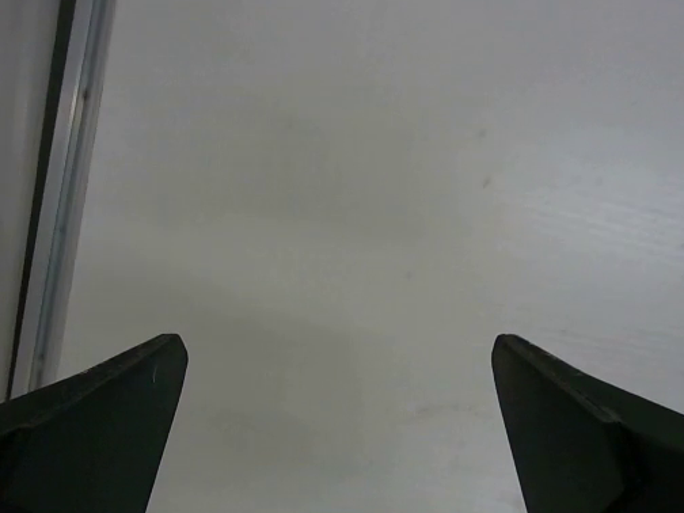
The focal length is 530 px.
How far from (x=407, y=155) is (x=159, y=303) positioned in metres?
0.149

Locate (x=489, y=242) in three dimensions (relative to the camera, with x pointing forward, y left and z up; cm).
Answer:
(26.7, -7.5, 0.7)

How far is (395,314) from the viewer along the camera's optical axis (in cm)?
27.1

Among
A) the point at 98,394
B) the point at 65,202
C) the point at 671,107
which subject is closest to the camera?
the point at 98,394

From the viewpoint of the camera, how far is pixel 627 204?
0.264 m

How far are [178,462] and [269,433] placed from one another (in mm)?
53

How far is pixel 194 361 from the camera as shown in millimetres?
278

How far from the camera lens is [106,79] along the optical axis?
27.8 cm

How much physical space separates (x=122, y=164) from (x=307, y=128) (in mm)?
97

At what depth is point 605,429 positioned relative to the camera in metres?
0.079

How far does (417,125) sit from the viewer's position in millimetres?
268

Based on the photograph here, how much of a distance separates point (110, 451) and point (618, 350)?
0.248 meters

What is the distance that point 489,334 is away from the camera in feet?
0.880

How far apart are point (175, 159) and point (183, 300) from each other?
2.86 inches

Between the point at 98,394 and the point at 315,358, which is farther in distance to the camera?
the point at 315,358

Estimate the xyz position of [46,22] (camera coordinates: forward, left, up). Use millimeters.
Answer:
(285, 154, 122)

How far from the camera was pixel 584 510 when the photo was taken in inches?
3.41

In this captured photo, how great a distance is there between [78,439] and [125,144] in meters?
0.212

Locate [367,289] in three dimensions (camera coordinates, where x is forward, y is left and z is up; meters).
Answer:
(0.271, -0.013, -0.017)

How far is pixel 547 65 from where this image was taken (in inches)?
10.41

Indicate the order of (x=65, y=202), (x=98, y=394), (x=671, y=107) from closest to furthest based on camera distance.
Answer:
(x=98, y=394), (x=671, y=107), (x=65, y=202)

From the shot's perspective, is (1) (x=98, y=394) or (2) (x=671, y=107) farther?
(2) (x=671, y=107)
